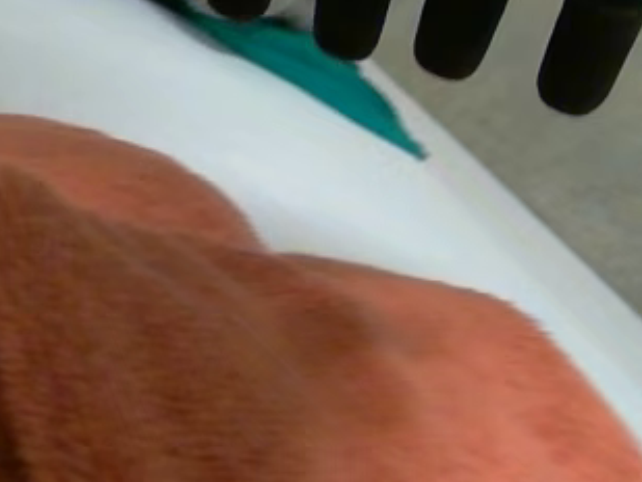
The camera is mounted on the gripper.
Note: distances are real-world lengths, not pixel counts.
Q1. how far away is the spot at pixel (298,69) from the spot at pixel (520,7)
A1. 12.1 inches

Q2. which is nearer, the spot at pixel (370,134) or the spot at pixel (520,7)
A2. The spot at pixel (370,134)

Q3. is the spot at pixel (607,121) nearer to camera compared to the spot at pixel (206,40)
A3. No

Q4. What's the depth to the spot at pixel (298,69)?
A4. 22.6 inches

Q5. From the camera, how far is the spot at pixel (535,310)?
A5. 19.7 inches

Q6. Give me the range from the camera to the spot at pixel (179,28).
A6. 20.5 inches

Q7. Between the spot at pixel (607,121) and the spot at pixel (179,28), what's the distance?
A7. 15.4 inches

